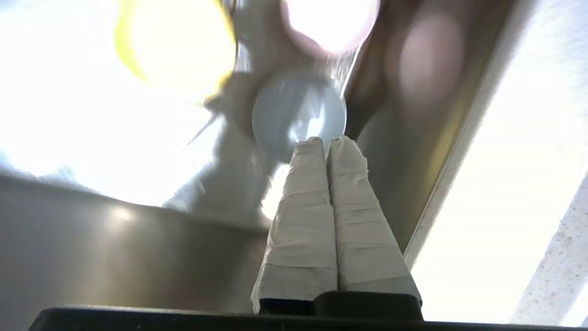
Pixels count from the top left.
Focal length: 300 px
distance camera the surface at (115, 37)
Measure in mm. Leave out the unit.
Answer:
336
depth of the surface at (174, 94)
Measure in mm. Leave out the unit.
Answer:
363
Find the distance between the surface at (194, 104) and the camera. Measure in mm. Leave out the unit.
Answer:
371
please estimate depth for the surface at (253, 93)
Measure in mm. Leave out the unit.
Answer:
384
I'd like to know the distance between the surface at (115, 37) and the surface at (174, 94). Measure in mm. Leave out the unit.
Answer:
86
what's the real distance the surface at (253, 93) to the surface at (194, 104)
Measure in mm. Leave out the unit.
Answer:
76
